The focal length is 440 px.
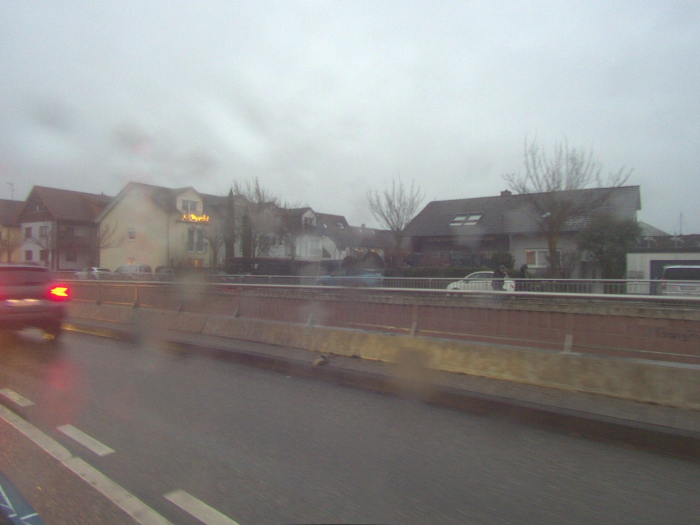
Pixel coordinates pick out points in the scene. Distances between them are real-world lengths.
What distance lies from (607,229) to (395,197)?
54.1ft

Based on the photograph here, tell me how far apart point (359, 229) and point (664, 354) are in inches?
2574

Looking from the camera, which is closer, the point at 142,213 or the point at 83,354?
the point at 83,354

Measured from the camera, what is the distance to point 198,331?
8.94 meters

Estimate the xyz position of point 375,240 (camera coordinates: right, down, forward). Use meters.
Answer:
(4.38, -3.67, 75.43)

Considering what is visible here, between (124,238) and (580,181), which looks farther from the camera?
(124,238)

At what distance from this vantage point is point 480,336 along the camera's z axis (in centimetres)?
1406

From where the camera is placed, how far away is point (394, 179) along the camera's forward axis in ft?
64.2

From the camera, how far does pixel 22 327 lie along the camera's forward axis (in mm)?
7437

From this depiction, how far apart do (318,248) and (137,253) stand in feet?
73.2

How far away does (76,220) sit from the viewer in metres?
49.1

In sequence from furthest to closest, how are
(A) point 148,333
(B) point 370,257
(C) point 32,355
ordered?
(B) point 370,257
(A) point 148,333
(C) point 32,355

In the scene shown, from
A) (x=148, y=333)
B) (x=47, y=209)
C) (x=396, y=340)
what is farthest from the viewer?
(x=47, y=209)

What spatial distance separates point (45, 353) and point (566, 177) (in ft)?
53.0

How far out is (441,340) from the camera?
1487cm

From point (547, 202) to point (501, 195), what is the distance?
2732cm

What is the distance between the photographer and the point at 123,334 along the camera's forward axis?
9437mm

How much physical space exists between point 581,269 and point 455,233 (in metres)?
9.39

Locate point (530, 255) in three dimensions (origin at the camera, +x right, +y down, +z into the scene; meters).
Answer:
(13.72, -0.50, 33.45)

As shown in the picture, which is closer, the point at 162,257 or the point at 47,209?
the point at 162,257

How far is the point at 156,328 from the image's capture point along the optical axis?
32.6 ft

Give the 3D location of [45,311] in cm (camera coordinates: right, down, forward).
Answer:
(-548, 85, 773)

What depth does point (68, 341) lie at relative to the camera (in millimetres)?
8353
